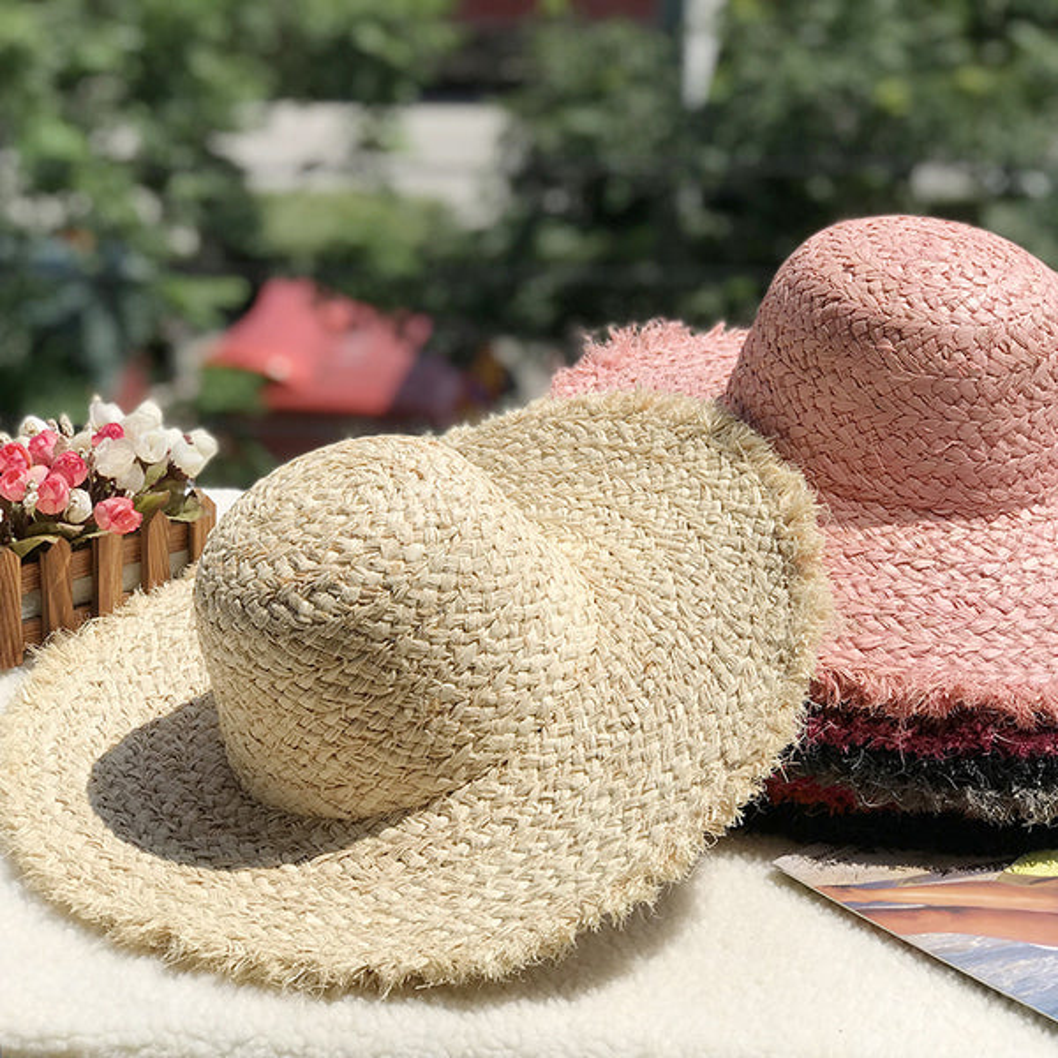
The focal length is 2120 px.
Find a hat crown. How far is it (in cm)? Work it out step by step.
Location: (383, 628)
Edges: (217, 706), (552, 547)
Size in the image = √((552 − 217)² + (706 − 547)²) = 371 px
Actual size ≈ 17.0 cm
Depth = focal length × actual size / size in the image = 2120 × 17.0 / 371 = 97.1 cm
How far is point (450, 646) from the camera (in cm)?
96.1
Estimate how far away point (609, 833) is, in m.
0.950
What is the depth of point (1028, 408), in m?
1.047
